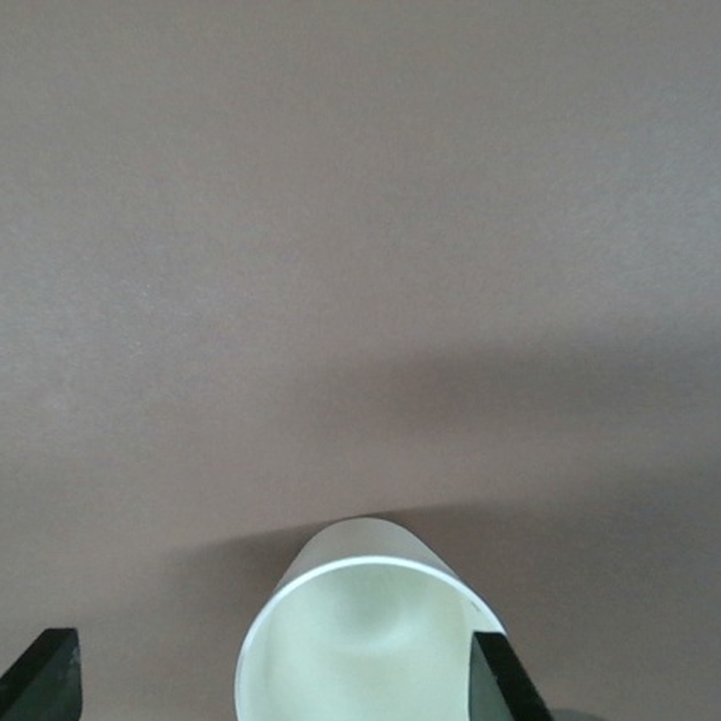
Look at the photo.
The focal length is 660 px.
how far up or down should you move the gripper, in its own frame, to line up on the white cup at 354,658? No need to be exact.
Down 0.04 metres.
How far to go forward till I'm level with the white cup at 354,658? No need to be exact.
Around 0.08 metres.
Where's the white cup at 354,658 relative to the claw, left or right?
Right.
